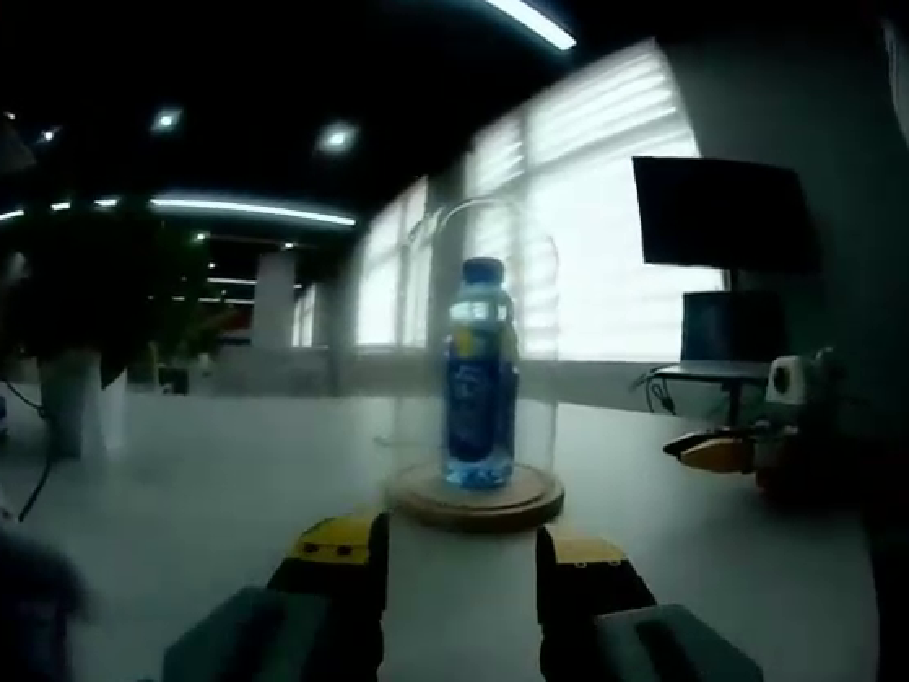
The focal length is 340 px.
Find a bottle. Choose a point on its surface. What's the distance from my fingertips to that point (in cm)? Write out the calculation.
Where the fingertips would meet: at (471, 505), depth ≈ 12.4 cm
Bottle: at (482, 337), depth ≈ 29.6 cm
Forward = object depth − fingertip depth = 29.6 − 12.4 = 17.2 cm
Right of the fingertips ≈ 0.6 cm
Down from the fingertips ≈ -8.0 cm
Straight-line distance = √(forward² + right² + down²) = √(17.2² + 0.6² + (-8.0)²) = 19.0 cm
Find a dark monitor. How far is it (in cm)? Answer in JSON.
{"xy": [709, 214], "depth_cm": 77.0}
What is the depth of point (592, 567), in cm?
7.5
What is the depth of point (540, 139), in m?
1.881
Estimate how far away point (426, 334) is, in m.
0.312
